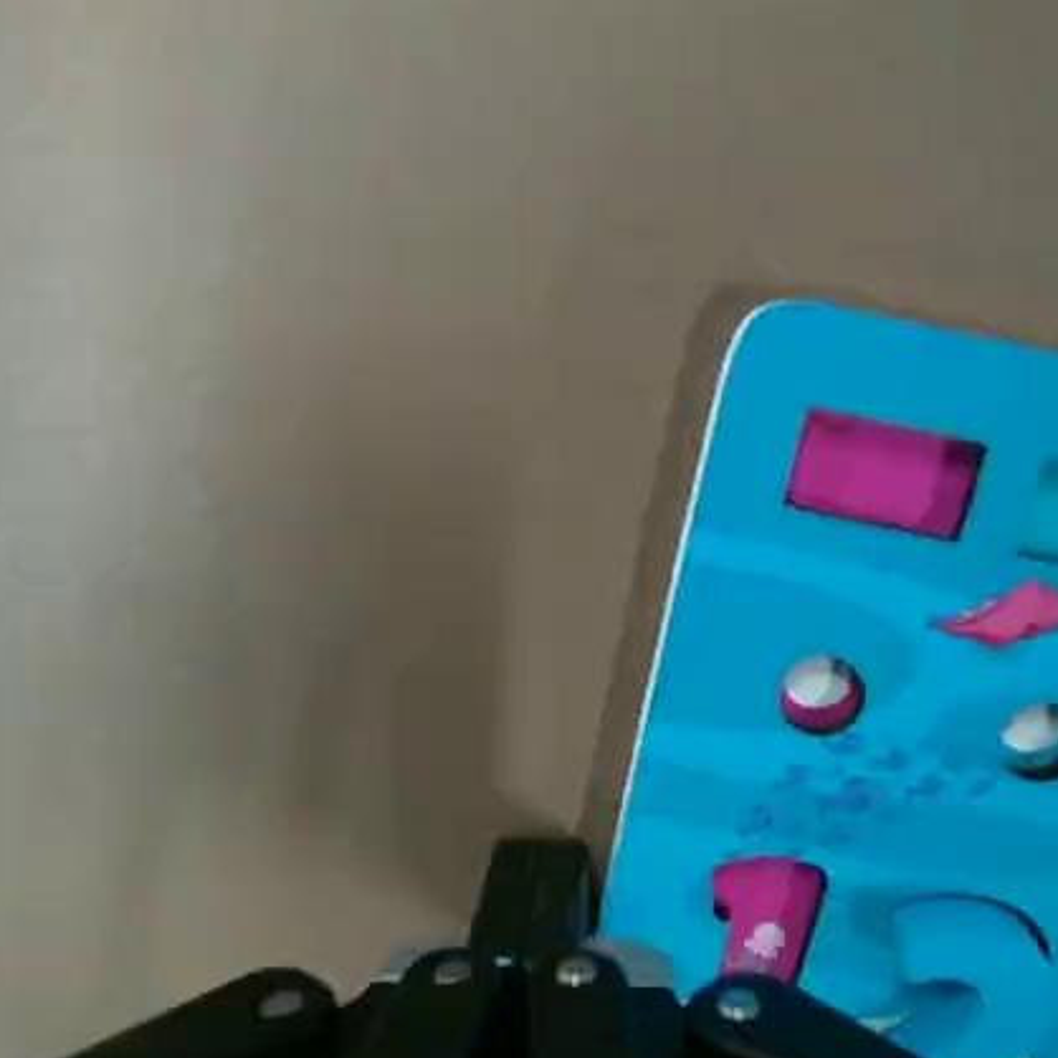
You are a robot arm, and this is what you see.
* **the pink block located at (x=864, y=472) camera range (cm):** 13.7
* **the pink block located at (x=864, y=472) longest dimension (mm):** 25
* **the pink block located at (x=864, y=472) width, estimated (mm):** 14
